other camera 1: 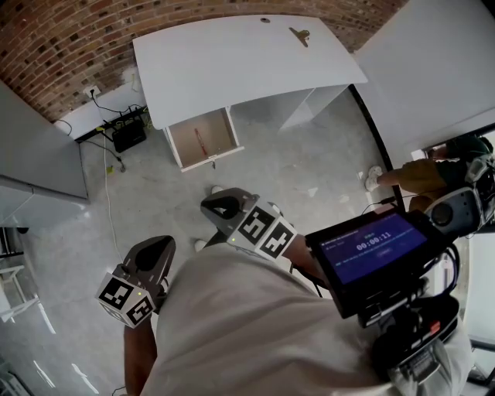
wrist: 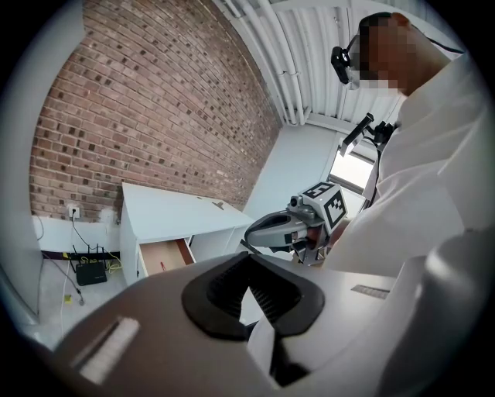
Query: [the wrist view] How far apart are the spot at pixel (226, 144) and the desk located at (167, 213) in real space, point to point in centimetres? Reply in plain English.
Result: The direct distance between the spot at pixel (226, 144) and the desk located at (167, 213) works out to 103.1 centimeters.
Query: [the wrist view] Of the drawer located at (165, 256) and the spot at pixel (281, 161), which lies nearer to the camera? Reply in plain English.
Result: From the camera's viewpoint, the closer of the drawer located at (165, 256) and the spot at pixel (281, 161) is the drawer located at (165, 256).
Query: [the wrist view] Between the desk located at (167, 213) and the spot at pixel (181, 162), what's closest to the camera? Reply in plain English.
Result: Of the desk located at (167, 213) and the spot at pixel (181, 162), the lower depth value goes to the desk located at (167, 213).
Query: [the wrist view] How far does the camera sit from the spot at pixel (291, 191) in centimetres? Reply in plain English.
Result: Along the camera's viewing axis, the spot at pixel (291, 191) is 204.2 centimeters out.
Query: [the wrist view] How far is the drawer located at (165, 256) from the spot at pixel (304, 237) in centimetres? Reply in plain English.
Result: Going straight from the drawer located at (165, 256) to the spot at pixel (304, 237) covers 76.5 centimeters.
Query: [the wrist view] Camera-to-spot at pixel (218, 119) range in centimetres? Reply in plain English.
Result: The camera sees the spot at pixel (218, 119) at a depth of 107.7 centimeters.
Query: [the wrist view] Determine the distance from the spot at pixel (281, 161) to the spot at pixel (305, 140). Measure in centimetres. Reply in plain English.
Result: From the spot at pixel (281, 161) to the spot at pixel (305, 140) it is 63.0 centimeters.
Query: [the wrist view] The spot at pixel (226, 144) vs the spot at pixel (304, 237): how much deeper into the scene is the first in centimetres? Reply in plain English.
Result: Depth-wise, the spot at pixel (226, 144) exceeds the spot at pixel (304, 237) by 111.7 centimeters.
